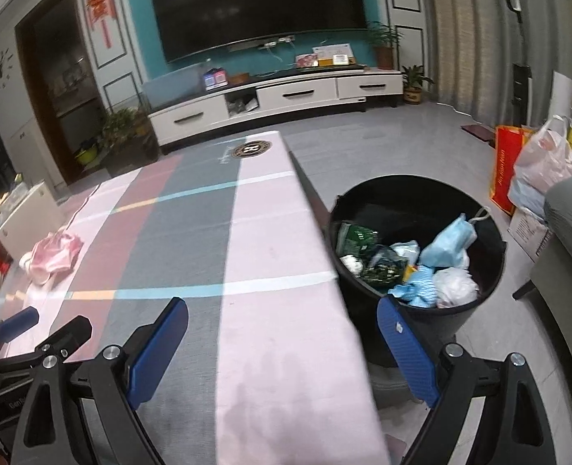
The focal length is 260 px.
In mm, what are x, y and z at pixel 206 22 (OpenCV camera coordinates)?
(-620, -1621, 1402)

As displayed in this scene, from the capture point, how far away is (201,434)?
0.145 metres

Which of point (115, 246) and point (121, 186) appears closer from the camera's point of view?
point (115, 246)

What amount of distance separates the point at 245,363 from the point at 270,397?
0.038 metres

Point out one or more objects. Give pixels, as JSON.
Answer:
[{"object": "black bin", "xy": [417, 250]}]

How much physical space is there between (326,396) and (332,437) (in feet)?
0.111

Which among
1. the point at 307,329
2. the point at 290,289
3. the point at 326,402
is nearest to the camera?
the point at 326,402

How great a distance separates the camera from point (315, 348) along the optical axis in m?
0.193

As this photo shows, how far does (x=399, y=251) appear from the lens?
1.198 ft

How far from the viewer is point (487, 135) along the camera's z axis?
133.8cm

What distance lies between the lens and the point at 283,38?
160.8 cm

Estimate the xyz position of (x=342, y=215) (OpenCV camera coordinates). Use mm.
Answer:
(72, -22, 324)

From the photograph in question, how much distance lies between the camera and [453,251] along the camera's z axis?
27.2cm

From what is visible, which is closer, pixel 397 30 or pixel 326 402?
pixel 326 402

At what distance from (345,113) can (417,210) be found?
1.805 m

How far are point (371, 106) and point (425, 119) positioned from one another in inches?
20.06

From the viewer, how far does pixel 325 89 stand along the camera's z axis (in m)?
1.705

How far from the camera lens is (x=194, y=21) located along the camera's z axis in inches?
53.94
